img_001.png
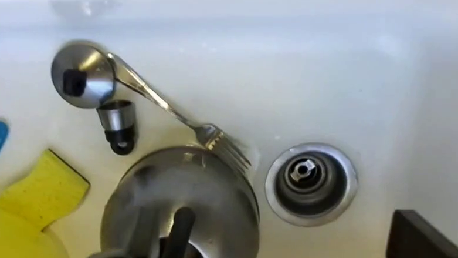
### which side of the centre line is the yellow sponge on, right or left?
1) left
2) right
1

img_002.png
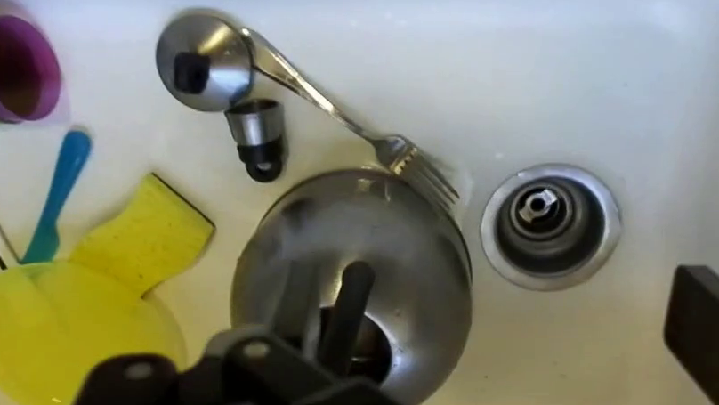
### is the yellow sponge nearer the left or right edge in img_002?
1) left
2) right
1

